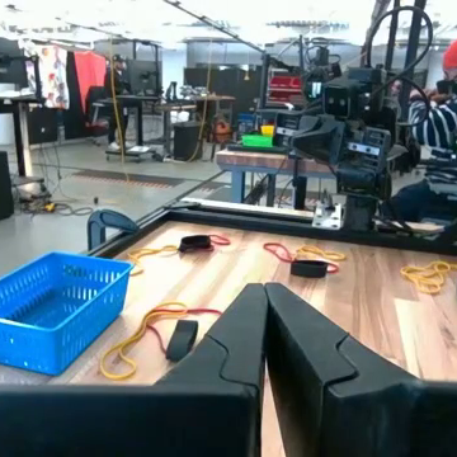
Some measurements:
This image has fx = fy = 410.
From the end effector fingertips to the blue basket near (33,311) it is 417 millimeters.
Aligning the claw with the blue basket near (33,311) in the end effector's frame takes 228 millimeters left and 182 millimeters down.
